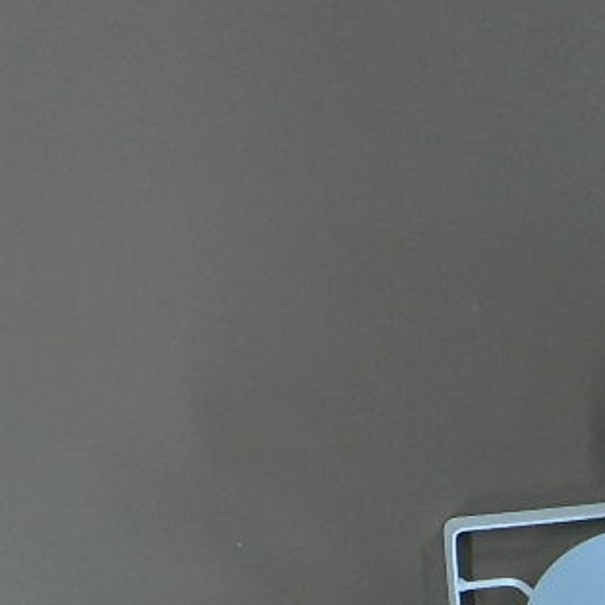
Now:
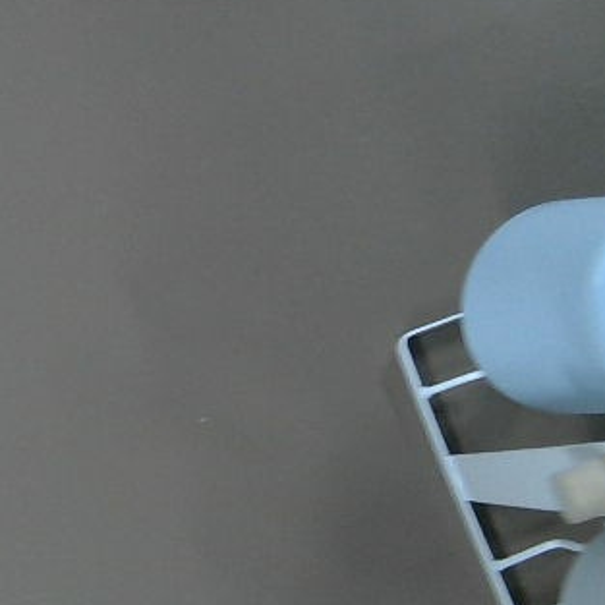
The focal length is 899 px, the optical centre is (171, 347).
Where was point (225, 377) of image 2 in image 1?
[277, 513]
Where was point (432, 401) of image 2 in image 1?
[462, 584]
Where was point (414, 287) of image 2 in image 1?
[483, 475]
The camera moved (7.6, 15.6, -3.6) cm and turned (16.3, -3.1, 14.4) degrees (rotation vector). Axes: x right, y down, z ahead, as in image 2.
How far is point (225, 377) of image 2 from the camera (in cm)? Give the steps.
Match in image 1: (277, 513)
Lens distortion: small
Corrected for the turn = (277, 513) rotated by (-16.3, 3.1, -14.4) degrees = (416, 757)
Shift in y = 757 - 377 = 380 px
Pixels from centre = 757 - 347 = 410 px
Depth = (focal length * move down - pixels from centre * move ahead) / shift = (899 * 15.6 - 410 * (-3.6)) / 380 = (14024.4 - (-1476)) / 380 = 15500.4 / 380 = 40.8 cm
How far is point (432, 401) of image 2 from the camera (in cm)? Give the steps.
Match in image 1: (462, 584)
Lens distortion: small
Corrected for the turn = (462, 584) rotated by (-16.3, 3.1, -14.4) degrees = (646, 791)
Shift in y = 791 - 401 = 390 px
Pixels from centre = 791 - 347 = 444 px
Depth = (focal length * move down - pixels from centre * move ahead) / shift = (899 * 15.6 - 444 * (-3.6)) / 390 = (14024.4 - (-1598.4)) / 390 = 15622.8 / 390 = 40.1 cm
